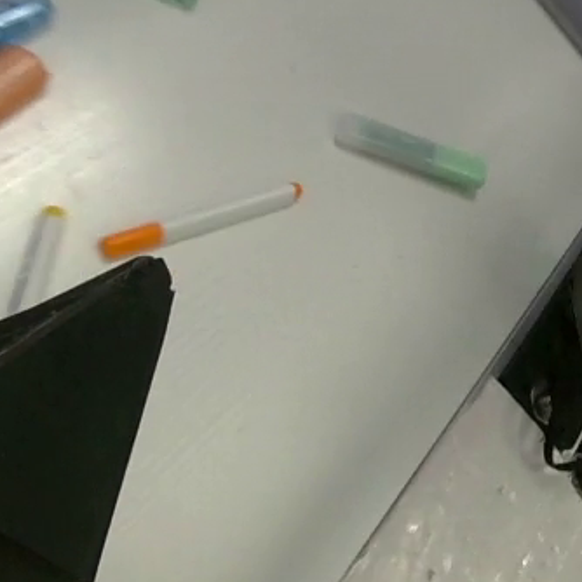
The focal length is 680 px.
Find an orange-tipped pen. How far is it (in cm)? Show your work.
Location: (201, 222)
Edges: (100, 250), (300, 195)
Size in pixels = √((300 − 100)² + (250 − 195)²) = 207 px
Actual size ≈ 12.1 cm
Depth = focal length × actual size / size in pixels = 680 × 12.1 / 207 = 39.7 cm
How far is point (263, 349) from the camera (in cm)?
37.8
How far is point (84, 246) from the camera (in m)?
0.347
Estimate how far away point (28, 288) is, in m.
0.321
